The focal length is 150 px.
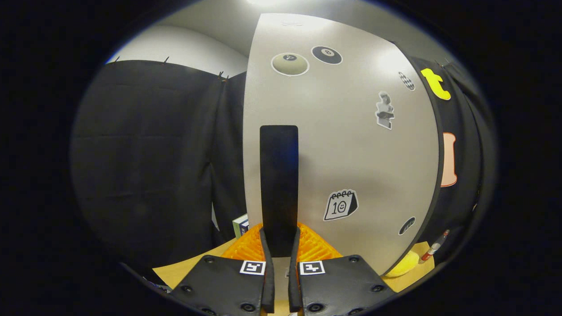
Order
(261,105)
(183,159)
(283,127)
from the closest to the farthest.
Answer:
(283,127), (261,105), (183,159)

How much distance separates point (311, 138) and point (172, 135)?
1.042 m

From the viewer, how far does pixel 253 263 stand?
0.206ft

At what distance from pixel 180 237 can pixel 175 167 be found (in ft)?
1.953

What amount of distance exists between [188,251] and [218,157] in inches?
35.72

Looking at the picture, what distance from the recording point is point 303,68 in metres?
0.151

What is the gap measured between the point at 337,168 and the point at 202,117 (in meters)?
1.155

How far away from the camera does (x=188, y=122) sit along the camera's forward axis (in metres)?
0.904

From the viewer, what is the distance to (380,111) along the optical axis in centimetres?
14.9

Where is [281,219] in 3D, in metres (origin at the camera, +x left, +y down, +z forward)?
(0.000, 0.061, 0.117)

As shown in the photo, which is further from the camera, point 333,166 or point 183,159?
point 183,159

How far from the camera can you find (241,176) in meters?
0.977

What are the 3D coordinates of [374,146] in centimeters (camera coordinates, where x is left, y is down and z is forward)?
(-11.3, -1.7, 15.0)

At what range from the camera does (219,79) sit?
1105mm

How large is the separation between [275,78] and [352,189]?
0.173m

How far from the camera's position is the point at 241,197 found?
97.0cm

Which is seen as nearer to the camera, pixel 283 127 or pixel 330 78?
pixel 283 127

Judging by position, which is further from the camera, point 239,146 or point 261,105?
point 239,146

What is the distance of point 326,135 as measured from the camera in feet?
0.494

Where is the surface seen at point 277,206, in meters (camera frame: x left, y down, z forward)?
(0.003, 0.047, 0.117)

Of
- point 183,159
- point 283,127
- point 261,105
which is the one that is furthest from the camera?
point 183,159

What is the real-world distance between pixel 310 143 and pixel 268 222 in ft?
0.324

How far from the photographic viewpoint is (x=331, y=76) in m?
0.150
